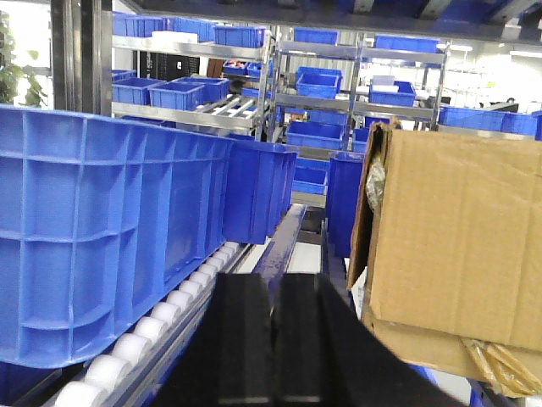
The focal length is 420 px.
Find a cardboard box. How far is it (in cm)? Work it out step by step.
Location: (457, 246)
Edge pixels: (440, 370), (466, 135)
Size in the image = √((466 − 440)² + (370 − 135)²) = 236 px
Real size ≈ 19.3 cm
Distance = focal length × real size ÷ size in the image = 420 × 19.3 ÷ 236 = 34.3 cm
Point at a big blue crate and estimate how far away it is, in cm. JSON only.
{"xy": [102, 246], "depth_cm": 29.9}
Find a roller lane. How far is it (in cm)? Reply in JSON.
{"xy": [160, 326], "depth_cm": 38.0}
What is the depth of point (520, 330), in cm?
32.5
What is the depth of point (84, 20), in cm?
92.5
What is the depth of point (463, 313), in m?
0.333
